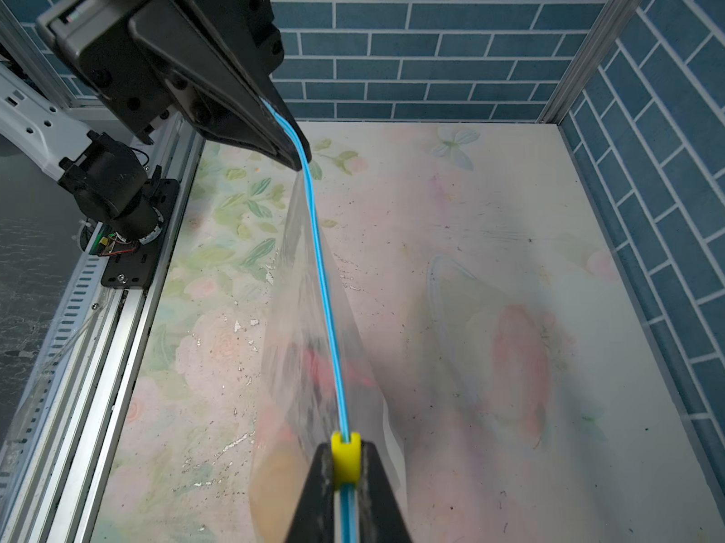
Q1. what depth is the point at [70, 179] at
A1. Maybe 33.6 cm.

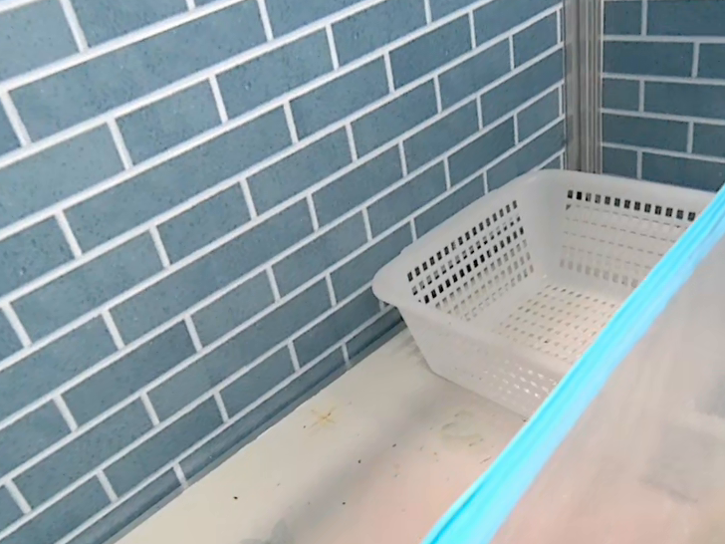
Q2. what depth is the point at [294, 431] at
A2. Maybe 63.2 cm.

